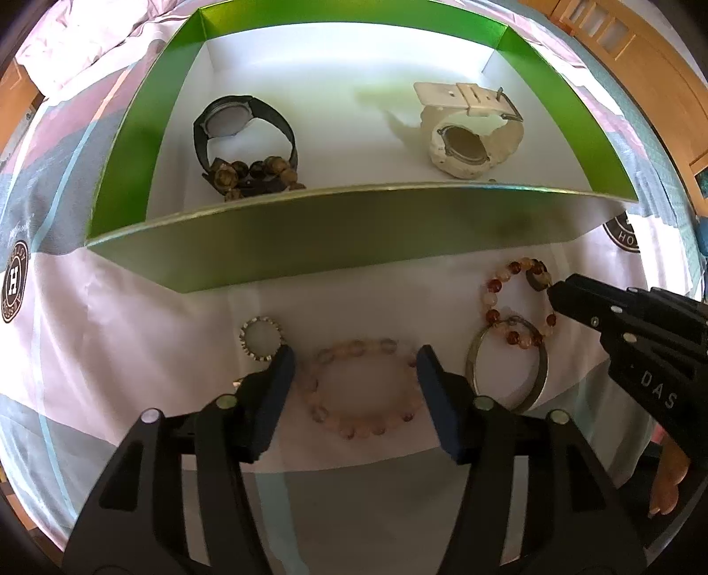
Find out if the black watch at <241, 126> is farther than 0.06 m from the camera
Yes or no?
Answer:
yes
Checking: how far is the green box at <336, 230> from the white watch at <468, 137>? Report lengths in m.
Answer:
0.128
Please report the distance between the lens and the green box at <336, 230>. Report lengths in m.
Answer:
0.087
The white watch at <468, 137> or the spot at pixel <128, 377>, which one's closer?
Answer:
spot at pixel <128, 377>
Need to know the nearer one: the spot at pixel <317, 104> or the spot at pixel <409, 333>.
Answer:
spot at pixel <409, 333>
